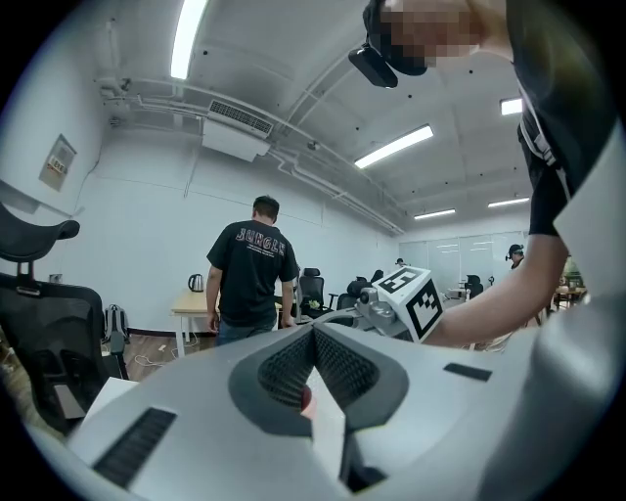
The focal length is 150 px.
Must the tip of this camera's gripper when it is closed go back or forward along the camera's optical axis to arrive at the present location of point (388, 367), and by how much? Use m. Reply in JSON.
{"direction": "back", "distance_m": 0.062}

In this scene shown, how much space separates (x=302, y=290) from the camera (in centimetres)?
276.4

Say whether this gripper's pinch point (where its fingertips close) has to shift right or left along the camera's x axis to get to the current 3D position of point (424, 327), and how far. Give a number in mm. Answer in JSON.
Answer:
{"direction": "right", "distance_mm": 115}

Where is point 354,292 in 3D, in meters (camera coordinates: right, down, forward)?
(0.415, 0.415, 1.421)

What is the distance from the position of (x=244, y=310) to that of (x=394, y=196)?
5400mm

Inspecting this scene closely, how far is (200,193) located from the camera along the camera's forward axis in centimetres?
186.5

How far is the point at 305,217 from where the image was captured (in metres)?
3.087

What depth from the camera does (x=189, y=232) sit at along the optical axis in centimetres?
177.5

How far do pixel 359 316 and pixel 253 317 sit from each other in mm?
795

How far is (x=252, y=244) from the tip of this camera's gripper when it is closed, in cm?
76.4

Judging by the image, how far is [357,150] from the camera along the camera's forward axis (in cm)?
276.6

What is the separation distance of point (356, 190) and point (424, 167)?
1906 mm

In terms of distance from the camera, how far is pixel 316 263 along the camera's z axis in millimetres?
3176

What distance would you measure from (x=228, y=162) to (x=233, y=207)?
32.76 inches

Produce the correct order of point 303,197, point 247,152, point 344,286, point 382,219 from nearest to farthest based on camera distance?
point 247,152 < point 303,197 < point 344,286 < point 382,219

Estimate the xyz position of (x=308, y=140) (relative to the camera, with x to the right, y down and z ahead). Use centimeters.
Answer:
(-8.8, -212.5, 245.4)

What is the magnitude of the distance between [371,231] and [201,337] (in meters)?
4.987

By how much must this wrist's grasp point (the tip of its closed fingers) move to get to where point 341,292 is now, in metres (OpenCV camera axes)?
(0.711, 0.986, 3.483)

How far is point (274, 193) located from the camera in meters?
2.674

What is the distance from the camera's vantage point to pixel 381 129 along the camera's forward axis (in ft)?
7.018

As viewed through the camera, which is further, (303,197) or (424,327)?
(303,197)

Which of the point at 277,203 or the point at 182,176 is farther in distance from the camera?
the point at 182,176

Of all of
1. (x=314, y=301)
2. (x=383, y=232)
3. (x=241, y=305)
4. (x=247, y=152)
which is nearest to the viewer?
(x=241, y=305)

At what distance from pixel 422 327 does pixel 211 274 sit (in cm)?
91.5

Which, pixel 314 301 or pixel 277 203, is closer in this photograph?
pixel 277 203

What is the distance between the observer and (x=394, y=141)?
1.568m

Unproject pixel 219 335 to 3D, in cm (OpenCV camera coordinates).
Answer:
(-59.8, 54.1, 77.7)
